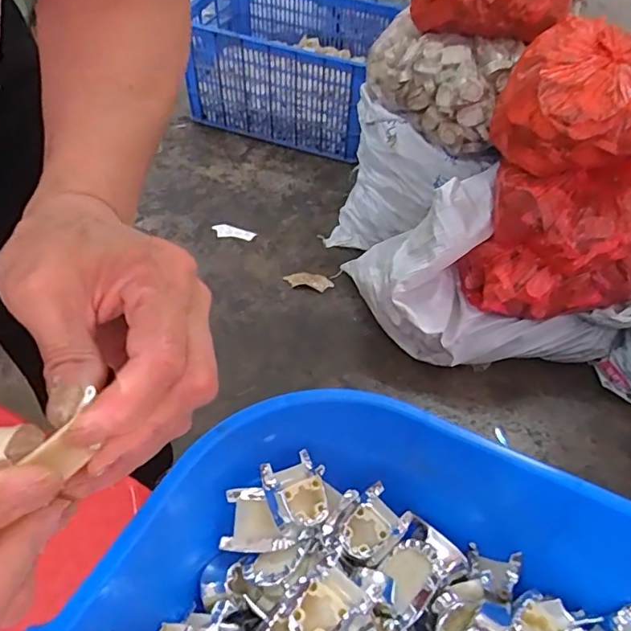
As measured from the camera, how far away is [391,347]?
1.168 m

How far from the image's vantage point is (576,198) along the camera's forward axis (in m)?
0.938

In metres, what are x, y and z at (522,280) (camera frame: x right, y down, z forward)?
(0.424, -0.070, 1.060)

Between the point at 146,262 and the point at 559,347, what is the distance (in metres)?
1.149

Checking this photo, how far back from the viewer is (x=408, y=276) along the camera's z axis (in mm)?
1046

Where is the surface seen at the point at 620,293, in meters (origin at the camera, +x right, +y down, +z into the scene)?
(0.596, -0.041, 0.999)

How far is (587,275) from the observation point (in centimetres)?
95.5

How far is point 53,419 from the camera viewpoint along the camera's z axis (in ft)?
0.580

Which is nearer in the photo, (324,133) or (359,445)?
(359,445)

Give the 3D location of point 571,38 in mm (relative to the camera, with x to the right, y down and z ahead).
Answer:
(431, -464, 884)

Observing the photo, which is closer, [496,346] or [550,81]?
[550,81]

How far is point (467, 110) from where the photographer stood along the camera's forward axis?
41.71 inches

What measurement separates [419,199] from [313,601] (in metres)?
1.019

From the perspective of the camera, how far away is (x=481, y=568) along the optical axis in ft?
1.201

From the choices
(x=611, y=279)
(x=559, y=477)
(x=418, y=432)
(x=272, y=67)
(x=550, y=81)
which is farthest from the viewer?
(x=272, y=67)

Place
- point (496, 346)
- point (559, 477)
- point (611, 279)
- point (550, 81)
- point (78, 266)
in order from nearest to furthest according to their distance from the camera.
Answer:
point (78, 266), point (559, 477), point (550, 81), point (611, 279), point (496, 346)

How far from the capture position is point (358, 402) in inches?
14.40

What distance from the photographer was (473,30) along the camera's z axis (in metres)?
1.055

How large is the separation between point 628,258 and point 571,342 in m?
0.218

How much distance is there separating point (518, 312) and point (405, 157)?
431 mm

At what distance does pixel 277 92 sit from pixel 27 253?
4.982ft

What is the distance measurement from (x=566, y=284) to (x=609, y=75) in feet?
1.189

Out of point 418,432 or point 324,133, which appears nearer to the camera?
point 418,432
